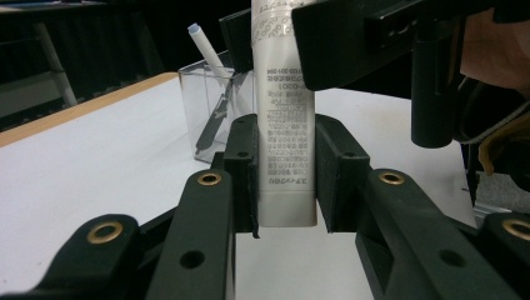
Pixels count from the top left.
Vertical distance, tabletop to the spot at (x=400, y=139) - 0.000 metres
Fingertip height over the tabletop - 0.113 metres
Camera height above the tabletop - 0.175 metres
